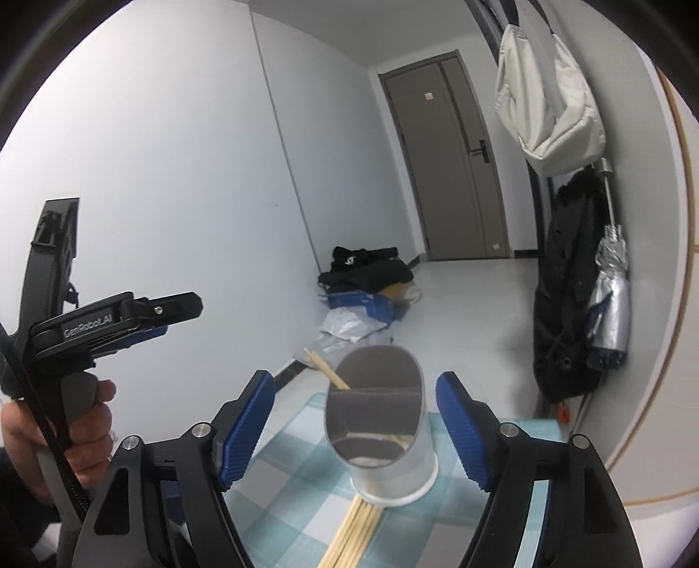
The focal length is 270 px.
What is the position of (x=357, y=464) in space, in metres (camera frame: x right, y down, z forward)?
(0.001, 0.163, 0.240)

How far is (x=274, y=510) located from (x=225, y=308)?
0.941 metres

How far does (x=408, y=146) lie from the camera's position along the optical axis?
2.232 m

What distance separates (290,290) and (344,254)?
45.5cm

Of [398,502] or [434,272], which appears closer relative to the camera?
[398,502]

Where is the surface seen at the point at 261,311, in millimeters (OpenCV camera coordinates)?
(-449, 39, 1214)

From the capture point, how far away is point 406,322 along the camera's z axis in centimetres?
161.6

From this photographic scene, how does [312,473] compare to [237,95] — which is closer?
[312,473]

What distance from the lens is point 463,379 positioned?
102.5 cm

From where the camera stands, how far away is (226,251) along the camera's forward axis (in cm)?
105.4

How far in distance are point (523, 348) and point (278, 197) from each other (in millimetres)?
1403

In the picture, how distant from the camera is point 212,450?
2.56 inches

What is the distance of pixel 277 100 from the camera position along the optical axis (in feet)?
3.872

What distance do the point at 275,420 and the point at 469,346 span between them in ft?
3.150

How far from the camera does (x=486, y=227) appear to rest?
86.57 inches

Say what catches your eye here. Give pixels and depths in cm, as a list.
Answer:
- chopsticks (350, 532): 23.3 cm
- holder (381, 419): 28.2 cm

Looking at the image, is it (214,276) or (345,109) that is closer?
(214,276)

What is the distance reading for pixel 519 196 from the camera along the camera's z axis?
6.183 feet
